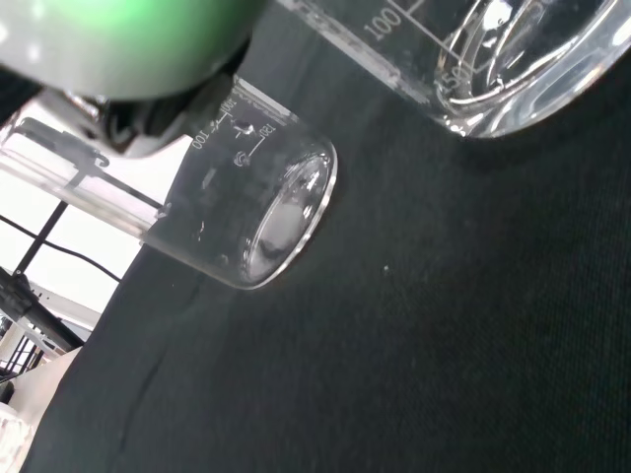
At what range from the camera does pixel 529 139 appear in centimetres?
11.8

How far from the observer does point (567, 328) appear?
8.7 cm

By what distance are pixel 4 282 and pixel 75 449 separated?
1.122 feet

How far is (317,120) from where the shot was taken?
0.812 feet

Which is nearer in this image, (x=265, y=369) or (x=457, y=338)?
(x=457, y=338)

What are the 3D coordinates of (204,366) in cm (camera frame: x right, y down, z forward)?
(-4.0, 4.5, 21.3)

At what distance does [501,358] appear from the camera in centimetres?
9.5

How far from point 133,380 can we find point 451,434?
8.78 inches

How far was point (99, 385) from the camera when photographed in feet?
1.144

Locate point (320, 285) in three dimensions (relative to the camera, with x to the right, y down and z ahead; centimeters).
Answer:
(0.1, 1.3, 16.5)

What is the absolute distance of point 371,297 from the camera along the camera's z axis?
13.9cm

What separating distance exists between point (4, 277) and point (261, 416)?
0.533 metres

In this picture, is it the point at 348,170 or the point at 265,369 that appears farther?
the point at 348,170

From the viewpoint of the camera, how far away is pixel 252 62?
0.481 meters

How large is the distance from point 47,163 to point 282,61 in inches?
9.16

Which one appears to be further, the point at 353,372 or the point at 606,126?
the point at 353,372

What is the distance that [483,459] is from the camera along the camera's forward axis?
0.289 feet

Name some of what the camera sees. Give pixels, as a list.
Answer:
- held beaker [493, 60]
